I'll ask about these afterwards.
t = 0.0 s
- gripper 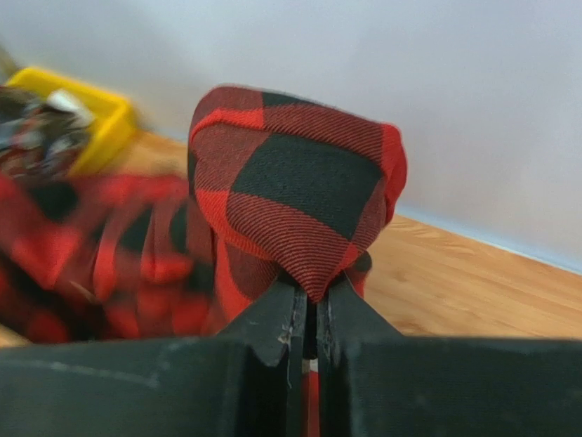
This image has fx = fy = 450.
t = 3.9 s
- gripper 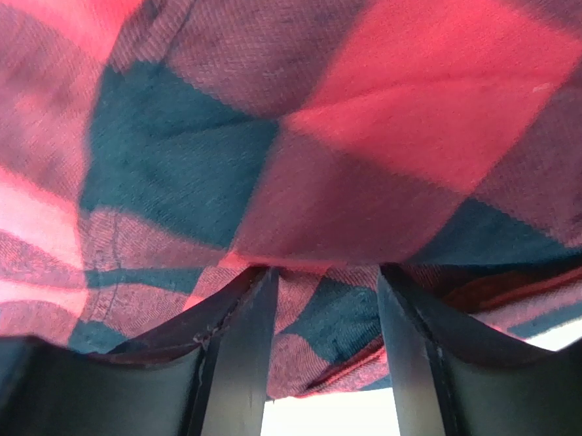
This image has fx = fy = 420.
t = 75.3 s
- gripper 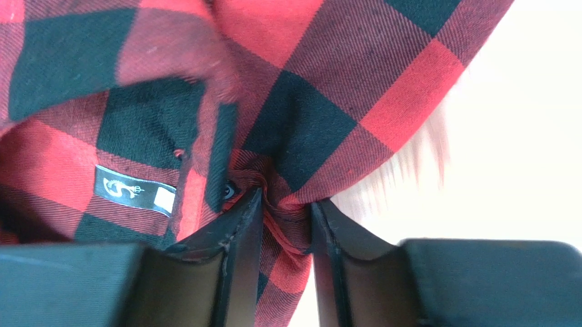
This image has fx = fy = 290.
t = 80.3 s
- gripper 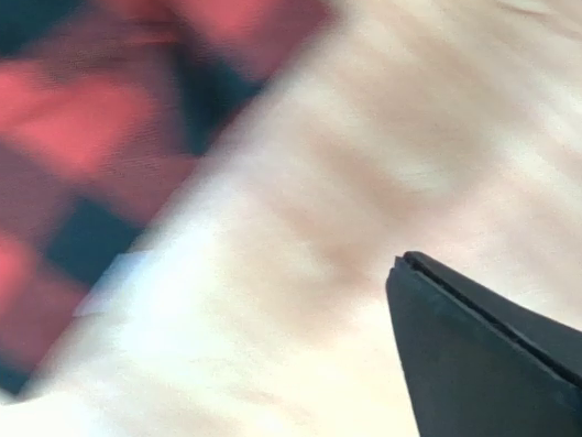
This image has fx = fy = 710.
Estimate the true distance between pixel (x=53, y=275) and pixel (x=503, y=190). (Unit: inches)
approximately 6.9 inches
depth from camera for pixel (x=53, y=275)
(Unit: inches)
approximately 11.2 inches
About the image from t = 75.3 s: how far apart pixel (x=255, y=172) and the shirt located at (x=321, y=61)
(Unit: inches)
approximately 2.3 inches
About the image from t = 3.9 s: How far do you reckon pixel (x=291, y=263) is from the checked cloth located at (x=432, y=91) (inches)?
approximately 2.7 inches
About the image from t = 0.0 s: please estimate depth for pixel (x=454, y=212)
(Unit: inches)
approximately 23.2 inches
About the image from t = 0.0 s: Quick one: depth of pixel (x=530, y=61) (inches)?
approximately 13.9 inches
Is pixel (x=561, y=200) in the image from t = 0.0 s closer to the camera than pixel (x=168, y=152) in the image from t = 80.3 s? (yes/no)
no
